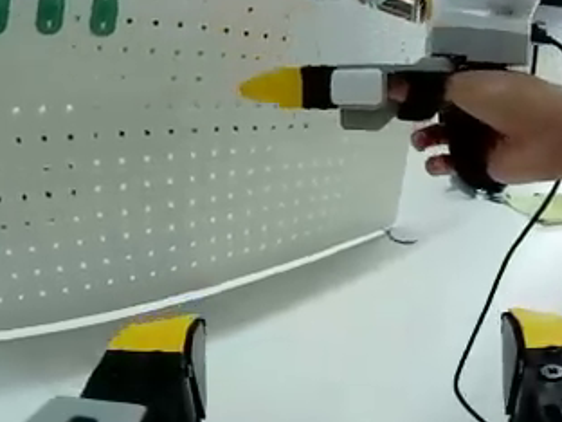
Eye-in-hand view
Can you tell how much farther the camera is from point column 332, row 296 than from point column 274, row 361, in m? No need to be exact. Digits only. 0.12
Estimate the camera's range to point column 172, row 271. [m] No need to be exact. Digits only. 0.43
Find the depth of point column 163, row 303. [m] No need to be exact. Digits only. 0.43
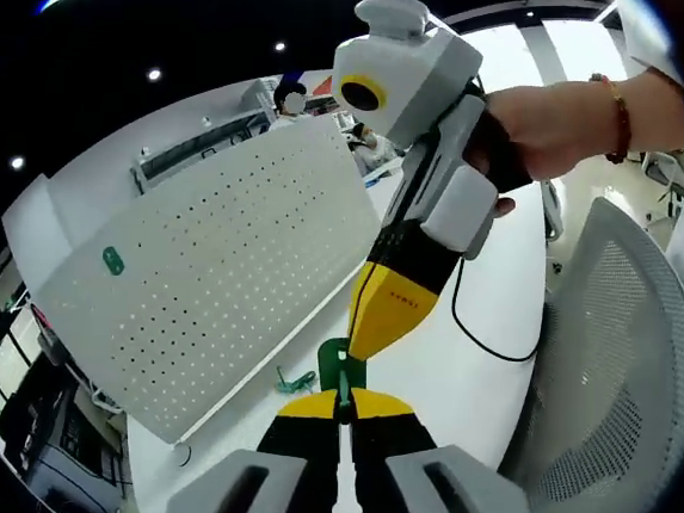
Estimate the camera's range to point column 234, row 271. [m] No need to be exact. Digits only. 0.41
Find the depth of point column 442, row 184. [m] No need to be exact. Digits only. 0.09
